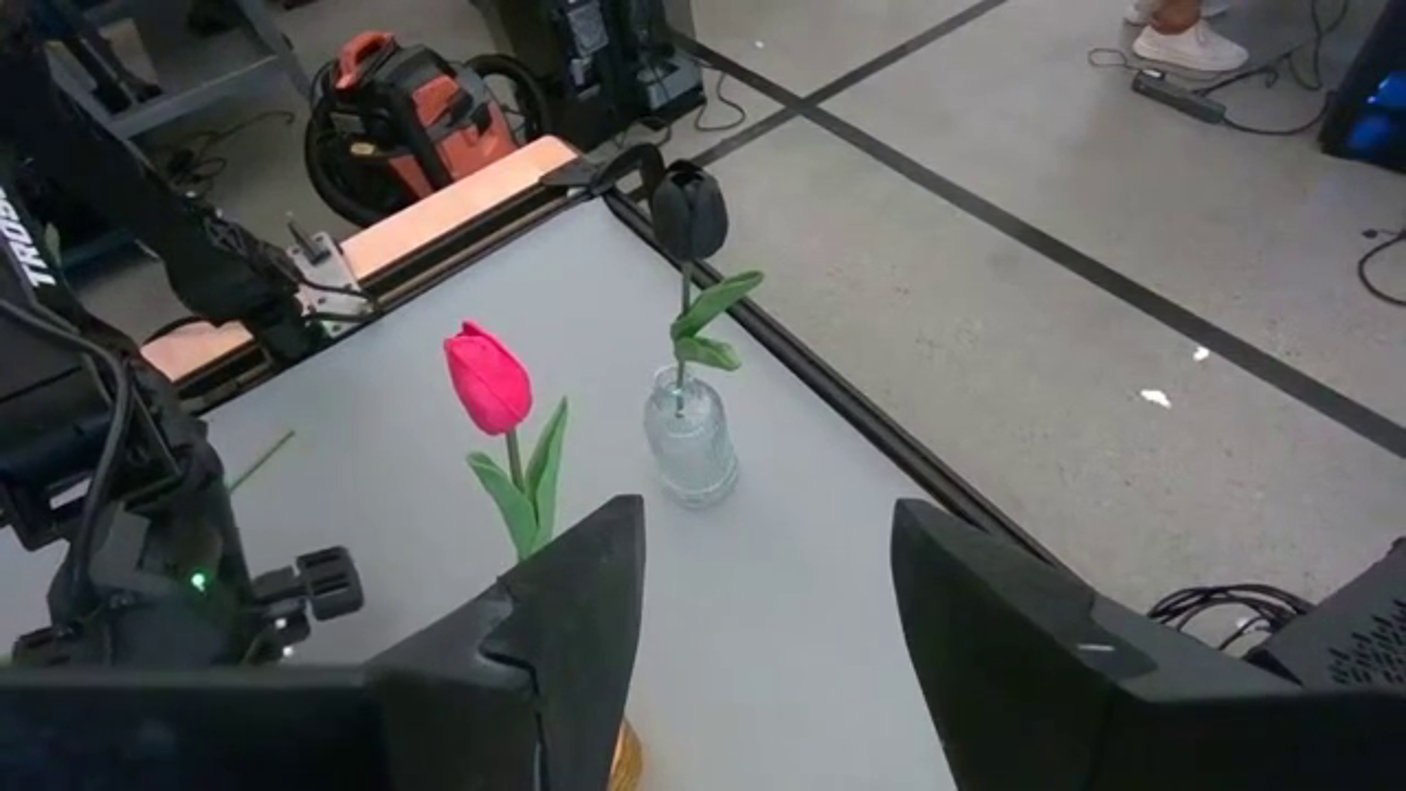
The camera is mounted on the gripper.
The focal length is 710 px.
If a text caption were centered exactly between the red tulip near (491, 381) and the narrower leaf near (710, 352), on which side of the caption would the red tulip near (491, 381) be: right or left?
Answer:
left
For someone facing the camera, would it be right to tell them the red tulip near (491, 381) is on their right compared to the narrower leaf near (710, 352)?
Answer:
yes
